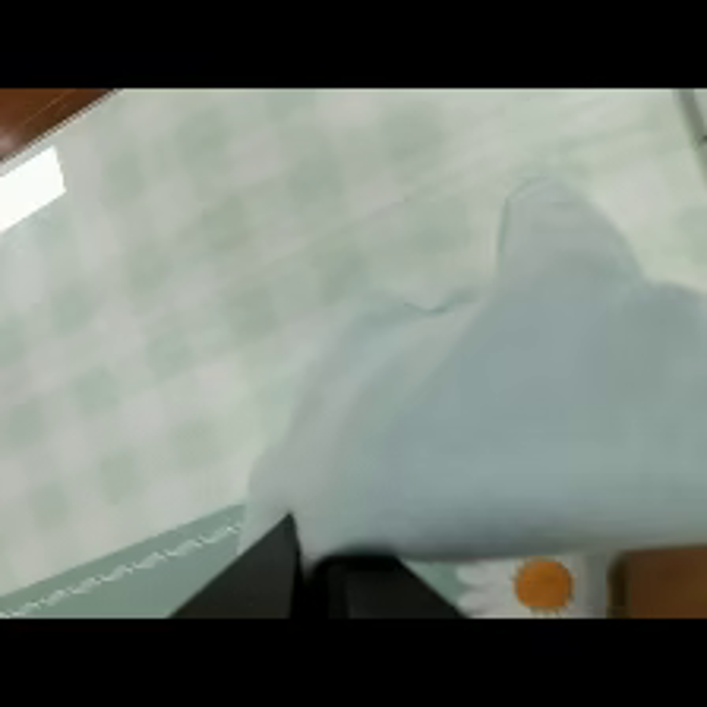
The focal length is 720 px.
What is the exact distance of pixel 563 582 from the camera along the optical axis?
49.0 cm

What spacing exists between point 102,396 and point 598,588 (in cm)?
41.9

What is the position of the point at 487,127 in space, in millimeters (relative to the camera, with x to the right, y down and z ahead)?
(129, -189, 517)

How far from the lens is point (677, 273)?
1.559ft

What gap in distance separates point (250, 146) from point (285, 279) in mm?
112

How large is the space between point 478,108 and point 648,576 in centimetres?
34.0

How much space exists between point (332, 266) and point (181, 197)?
149 mm

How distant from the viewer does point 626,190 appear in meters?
0.49

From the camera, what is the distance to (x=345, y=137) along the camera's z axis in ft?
1.81

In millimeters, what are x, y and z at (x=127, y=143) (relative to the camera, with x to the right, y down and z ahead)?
(-153, -213, 619)

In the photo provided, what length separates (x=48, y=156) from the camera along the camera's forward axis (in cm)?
64.9

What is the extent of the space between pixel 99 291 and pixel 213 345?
0.395 ft

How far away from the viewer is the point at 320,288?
560 millimetres

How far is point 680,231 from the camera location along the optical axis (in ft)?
1.56

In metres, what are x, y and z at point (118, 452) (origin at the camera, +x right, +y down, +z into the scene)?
(-0.163, 0.052, 0.624)

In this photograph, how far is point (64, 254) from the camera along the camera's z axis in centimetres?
64.4

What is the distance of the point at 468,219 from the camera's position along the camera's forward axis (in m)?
0.52
